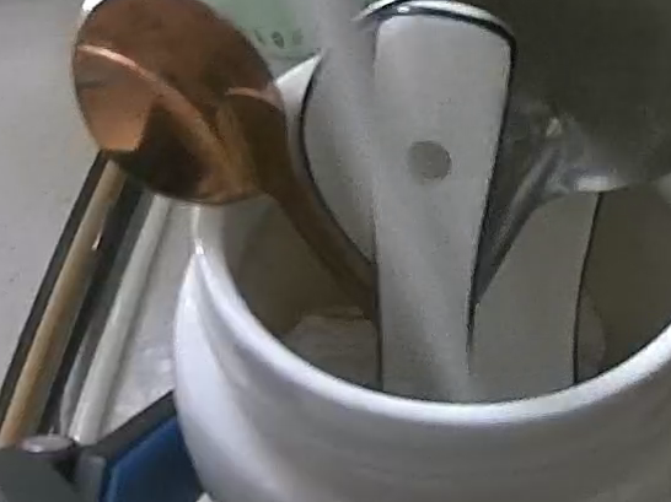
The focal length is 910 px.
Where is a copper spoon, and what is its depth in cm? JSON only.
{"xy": [176, 96], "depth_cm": 9.2}
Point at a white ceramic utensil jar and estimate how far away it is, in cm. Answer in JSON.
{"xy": [465, 476], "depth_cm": 8.0}
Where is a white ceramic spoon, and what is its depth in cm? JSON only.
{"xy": [440, 145], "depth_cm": 9.7}
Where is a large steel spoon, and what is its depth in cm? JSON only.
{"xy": [612, 10], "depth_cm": 9.2}
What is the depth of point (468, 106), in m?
0.096
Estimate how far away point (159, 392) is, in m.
0.230
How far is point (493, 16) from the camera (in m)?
0.095
